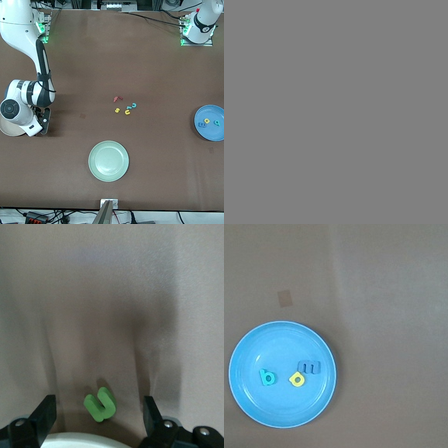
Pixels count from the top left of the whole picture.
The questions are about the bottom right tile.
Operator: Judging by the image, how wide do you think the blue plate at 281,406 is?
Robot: 19.9 cm
